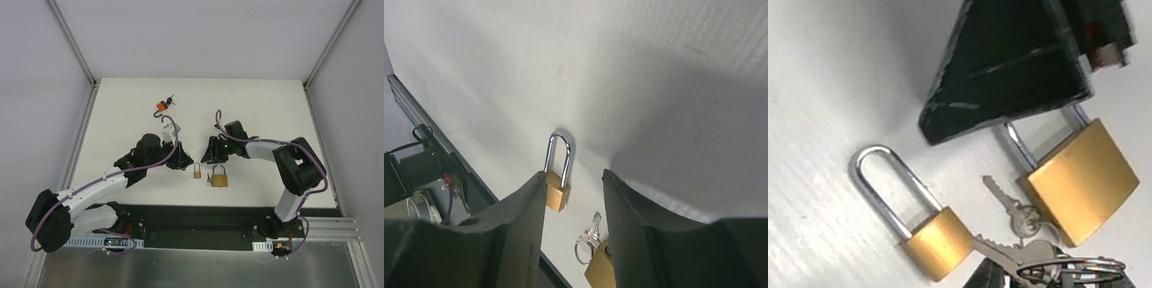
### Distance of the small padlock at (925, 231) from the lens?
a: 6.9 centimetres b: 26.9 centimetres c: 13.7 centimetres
b

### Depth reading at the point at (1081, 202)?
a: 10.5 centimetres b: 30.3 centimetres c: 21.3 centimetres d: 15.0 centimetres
b

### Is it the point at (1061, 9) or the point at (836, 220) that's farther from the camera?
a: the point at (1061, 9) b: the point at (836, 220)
b

